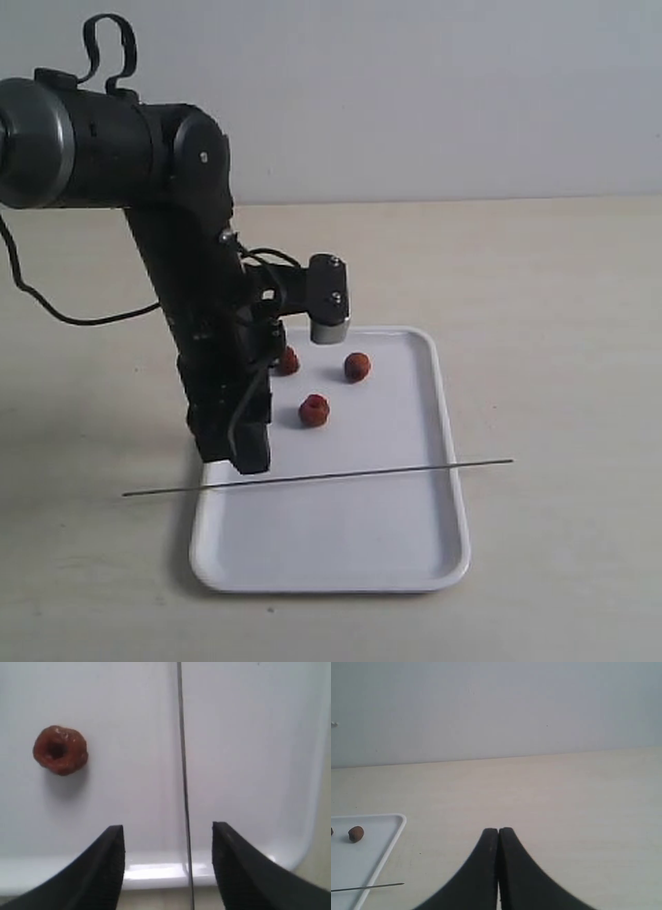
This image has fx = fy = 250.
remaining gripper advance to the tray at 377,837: 27.7 centimetres.
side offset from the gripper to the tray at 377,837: 20.0 centimetres left.
